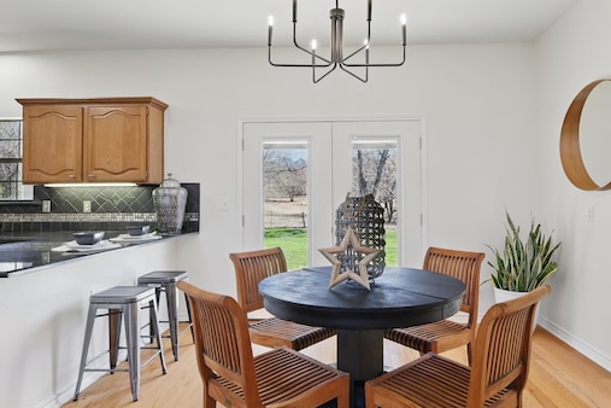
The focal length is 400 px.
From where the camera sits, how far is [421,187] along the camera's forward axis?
3896 mm

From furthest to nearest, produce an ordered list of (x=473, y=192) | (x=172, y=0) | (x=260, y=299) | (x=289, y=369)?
(x=473, y=192)
(x=172, y=0)
(x=260, y=299)
(x=289, y=369)

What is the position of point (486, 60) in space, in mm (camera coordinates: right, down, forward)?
(1769, -1395, 3825)

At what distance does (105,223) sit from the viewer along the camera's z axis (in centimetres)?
422

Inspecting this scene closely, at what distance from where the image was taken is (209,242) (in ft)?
13.5

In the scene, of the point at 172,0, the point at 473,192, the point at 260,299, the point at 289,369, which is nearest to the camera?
the point at 289,369

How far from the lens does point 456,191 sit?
3855 mm

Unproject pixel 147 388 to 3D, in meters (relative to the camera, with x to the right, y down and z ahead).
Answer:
(-0.99, 1.17, 2.66)

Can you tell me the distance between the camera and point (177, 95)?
415cm

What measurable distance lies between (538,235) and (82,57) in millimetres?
4678

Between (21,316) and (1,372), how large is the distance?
0.27 metres

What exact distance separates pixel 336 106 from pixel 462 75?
4.14ft

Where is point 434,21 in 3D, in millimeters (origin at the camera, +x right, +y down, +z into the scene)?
(1107, -1562, 3380)

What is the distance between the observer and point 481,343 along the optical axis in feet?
4.14

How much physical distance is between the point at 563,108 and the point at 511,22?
2.83 ft

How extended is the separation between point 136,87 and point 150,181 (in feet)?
3.36

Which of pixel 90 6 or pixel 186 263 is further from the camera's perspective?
pixel 186 263

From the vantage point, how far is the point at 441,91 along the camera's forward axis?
387 centimetres

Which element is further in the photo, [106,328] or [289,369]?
[106,328]

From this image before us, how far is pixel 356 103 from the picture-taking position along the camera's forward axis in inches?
156

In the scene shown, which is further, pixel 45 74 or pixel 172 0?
pixel 45 74

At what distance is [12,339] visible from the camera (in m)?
2.17

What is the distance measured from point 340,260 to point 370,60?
263 centimetres
